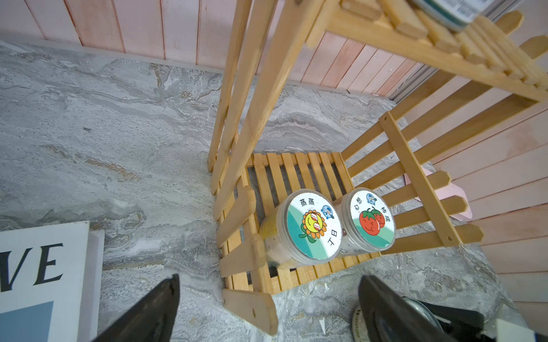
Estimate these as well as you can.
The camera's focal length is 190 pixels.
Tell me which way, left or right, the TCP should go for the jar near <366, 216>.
right

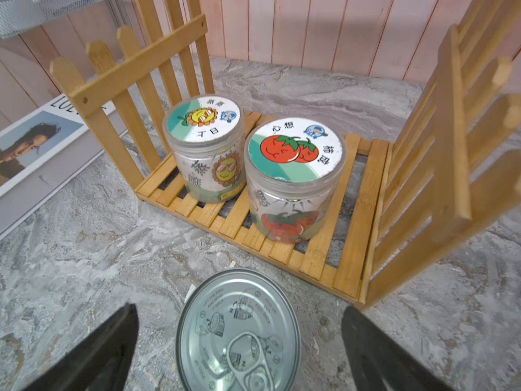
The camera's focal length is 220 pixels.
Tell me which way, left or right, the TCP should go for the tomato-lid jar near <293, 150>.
right

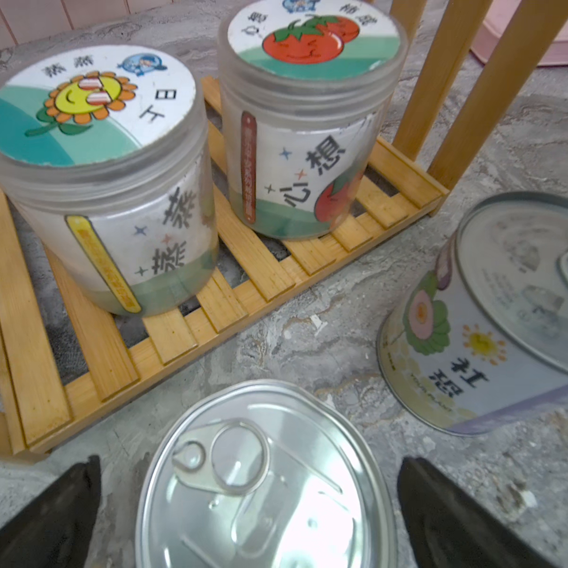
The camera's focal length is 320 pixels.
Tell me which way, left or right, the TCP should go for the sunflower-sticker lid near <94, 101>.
left

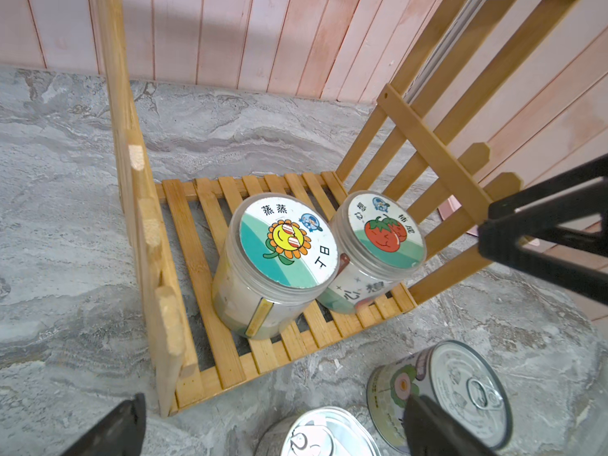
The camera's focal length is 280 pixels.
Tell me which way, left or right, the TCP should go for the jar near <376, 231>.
right

